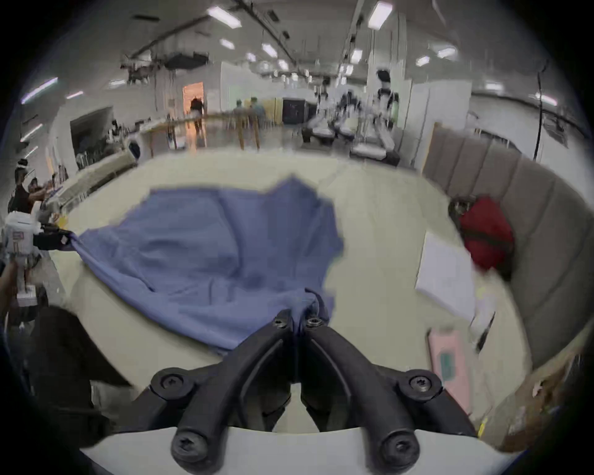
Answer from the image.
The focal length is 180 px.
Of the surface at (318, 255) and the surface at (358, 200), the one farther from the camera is the surface at (358, 200).
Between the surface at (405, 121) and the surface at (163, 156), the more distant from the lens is the surface at (405, 121).
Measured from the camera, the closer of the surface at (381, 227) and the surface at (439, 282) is the surface at (439, 282).
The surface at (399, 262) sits 28.5 cm from the camera.
